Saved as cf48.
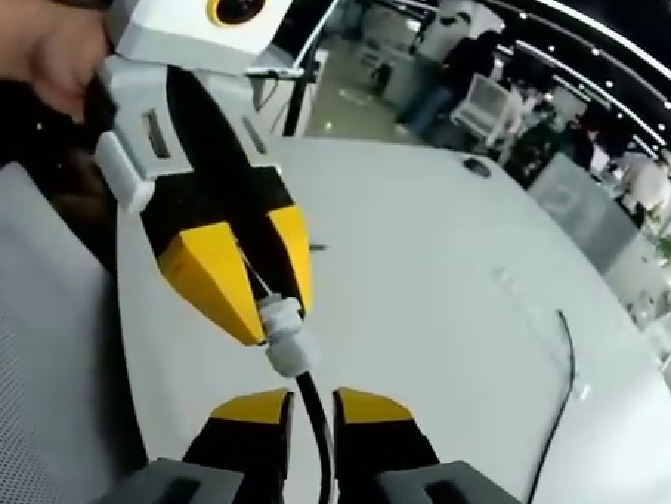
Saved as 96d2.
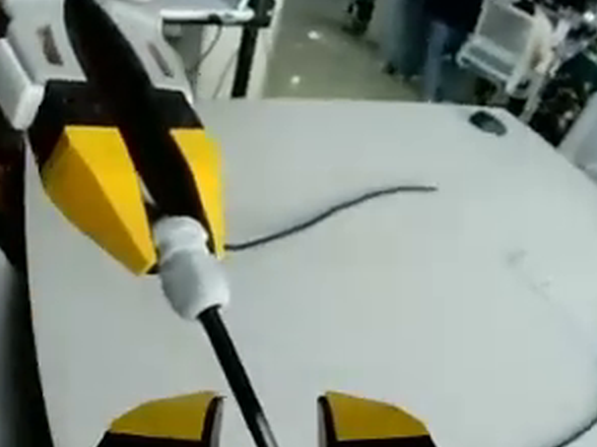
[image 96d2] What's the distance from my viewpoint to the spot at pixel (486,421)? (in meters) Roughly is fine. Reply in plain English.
Depth: 0.3 m.
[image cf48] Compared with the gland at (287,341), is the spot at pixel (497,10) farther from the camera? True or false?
True
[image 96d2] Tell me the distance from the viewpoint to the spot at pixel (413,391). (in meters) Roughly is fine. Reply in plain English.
Around 0.4 m.
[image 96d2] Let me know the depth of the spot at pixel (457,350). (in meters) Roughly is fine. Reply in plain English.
It's roughly 0.4 m from the lens.
